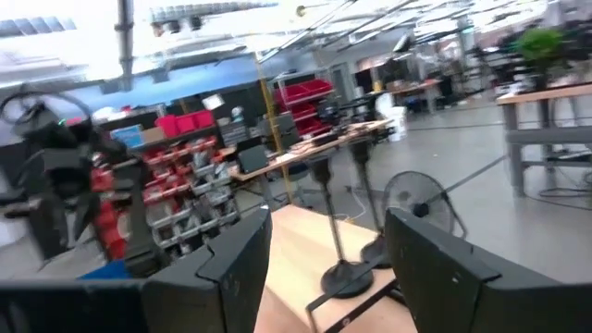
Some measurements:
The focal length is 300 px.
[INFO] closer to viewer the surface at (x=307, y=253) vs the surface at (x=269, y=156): surface at (x=307, y=253)
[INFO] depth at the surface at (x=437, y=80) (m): 5.39
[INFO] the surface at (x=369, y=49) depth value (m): 5.22
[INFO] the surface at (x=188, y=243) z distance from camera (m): 2.31
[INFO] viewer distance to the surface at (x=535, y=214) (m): 2.14
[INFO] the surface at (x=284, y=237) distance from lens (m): 0.57
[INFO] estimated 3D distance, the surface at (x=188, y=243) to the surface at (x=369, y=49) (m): 4.48
